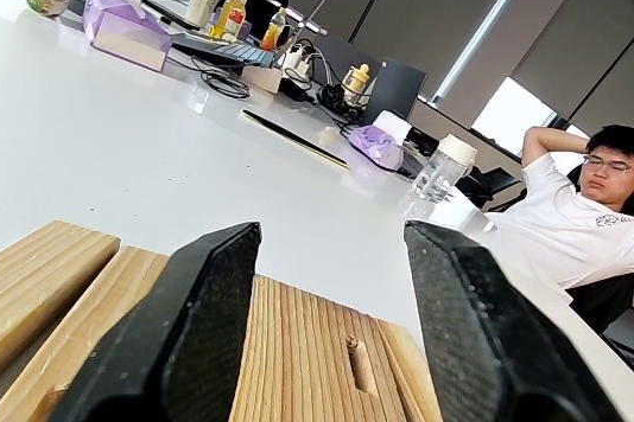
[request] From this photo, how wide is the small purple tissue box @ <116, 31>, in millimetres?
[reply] 69 millimetres
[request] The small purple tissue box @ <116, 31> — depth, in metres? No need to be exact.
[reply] Somewhere near 0.50 metres.
